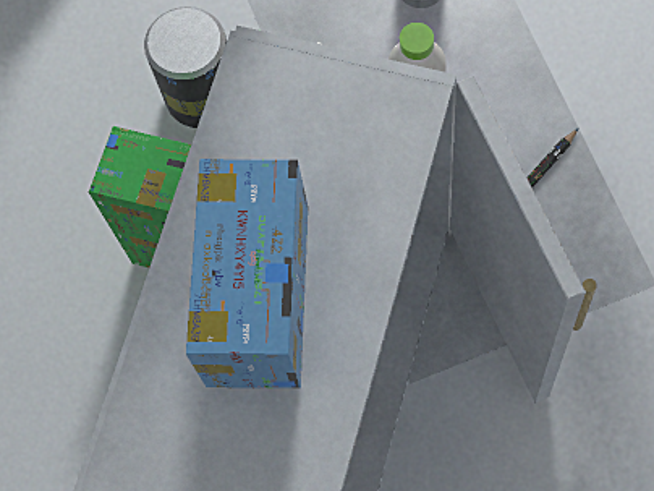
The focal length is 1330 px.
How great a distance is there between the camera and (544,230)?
36.66 inches

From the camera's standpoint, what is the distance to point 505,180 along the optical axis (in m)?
0.949

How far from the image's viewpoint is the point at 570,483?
1.163 m

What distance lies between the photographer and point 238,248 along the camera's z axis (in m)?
0.854

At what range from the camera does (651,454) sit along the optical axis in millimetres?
1167

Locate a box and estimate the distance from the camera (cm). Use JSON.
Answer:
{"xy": [248, 274], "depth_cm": 84.7}

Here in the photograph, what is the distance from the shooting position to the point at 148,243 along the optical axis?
46.92 inches

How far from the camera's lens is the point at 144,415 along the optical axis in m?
0.905

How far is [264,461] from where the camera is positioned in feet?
2.913
